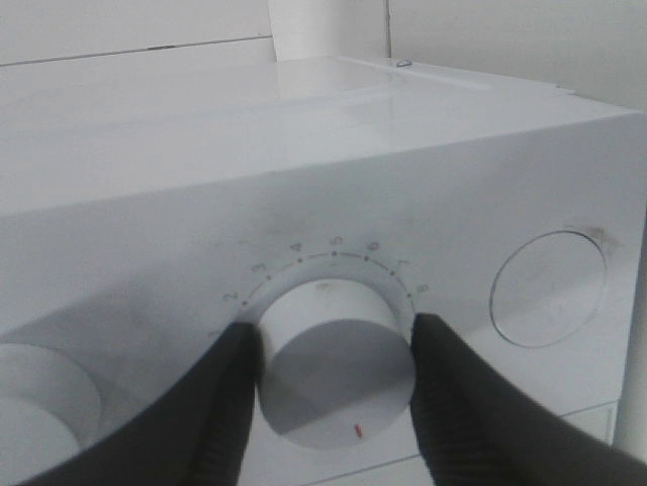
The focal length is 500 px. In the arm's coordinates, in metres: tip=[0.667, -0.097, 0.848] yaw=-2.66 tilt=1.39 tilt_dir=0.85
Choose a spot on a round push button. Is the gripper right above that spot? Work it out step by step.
Round push button: at (546, 289)
Going straight down, the gripper lands at: (344, 395)
Error right in the image ≈ -0.019 m, after correcting for the viewing angle (in raw pixels, the point is right of the landing spot)
Error up in the image ≈ 0.003 m
Image right, in the arm's axes = (cos(yaw), sin(yaw)) = (cos(-2.66), sin(-2.66)) = (-0.886, -0.463)
Image up, in the arm's axes = (-sin(yaw), cos(yaw)) = (0.463, -0.886)
Move = error right × image right + error up × image up = -0.019 × (-0.886, -0.463) + 0.003 × (0.463, -0.886) = (0.018, 0.006) m
Target = tip + move = (0.667, -0.097) + (0.018, 0.006) = (0.685, -0.091) m
Distance to move = √(0.018² + 0.006²) = 0.019 m
Lined up (within 0.02 m)? 0.019 < 0.02, so yes
